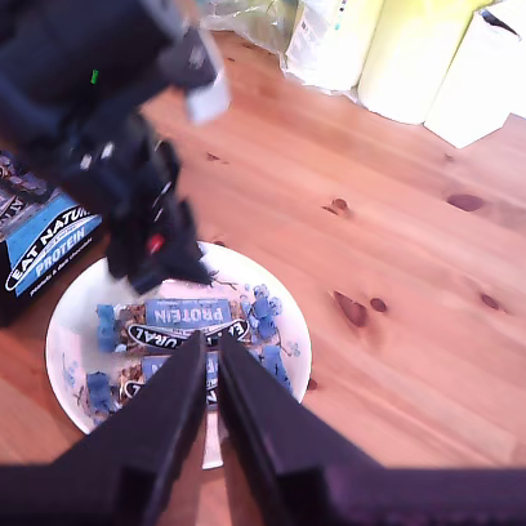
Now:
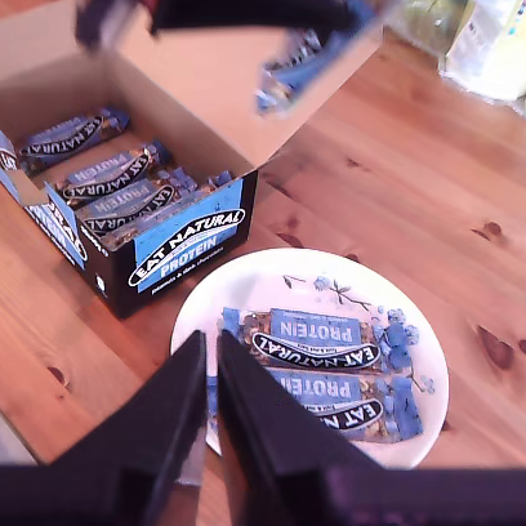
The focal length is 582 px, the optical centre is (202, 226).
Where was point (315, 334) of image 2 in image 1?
[188, 318]
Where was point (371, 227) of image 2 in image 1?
[234, 214]
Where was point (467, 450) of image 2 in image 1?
[335, 403]
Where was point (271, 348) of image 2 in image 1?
[147, 337]
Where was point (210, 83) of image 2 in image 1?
hidden
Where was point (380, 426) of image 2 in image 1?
hidden
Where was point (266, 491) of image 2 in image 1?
on the gripper
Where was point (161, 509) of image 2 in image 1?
on the gripper
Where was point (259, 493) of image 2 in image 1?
on the gripper
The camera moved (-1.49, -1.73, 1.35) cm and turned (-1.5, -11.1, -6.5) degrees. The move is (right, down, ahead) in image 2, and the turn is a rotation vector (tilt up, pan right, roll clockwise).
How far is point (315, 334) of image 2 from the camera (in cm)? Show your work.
Same point in image 1: (188, 318)
Lens distortion: small
Corrected for the turn = (188, 318) rotated by (1.5, 11.1, 6.5) degrees = (292, 308)
Shift in y = 308 - 334 = -26 px
Pixels from centre = 308 - 226 = 82 px
Depth = (focal length * move down - pixels from centre * move ahead) / shift = (582 * (-1.73) - 82 * 1.35) / (-26) = (-1006.86 - 110.7) / (-26) = -1117.56 / (-26) = 43.0 cm
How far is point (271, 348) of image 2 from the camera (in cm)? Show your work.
Same point in image 1: (147, 337)
Lens distortion: small
Corrected for the turn = (147, 337) rotated by (1.5, 11.1, 6.5) degrees = (249, 321)
Shift in y = 321 - 348 = -27 px
Pixels from centre = 321 - 226 = 95 px
Depth = (focal length * move down - pixels from centre * move ahead) / shift = (582 * (-1.73) - 95 * 1.35) / (-27) = (-1006.86 - 128.25) / (-27) = -1135.11 / (-27) = 42.0 cm
